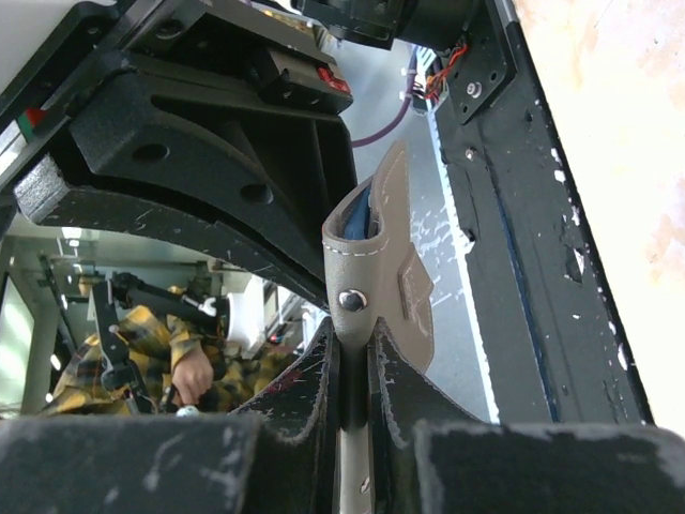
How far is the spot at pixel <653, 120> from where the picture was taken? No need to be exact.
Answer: 0.25 meters
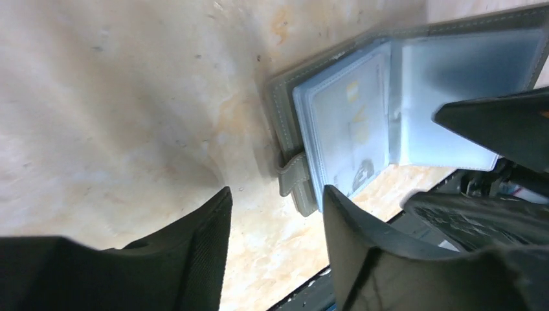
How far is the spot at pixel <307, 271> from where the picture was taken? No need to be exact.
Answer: 0.24 meters
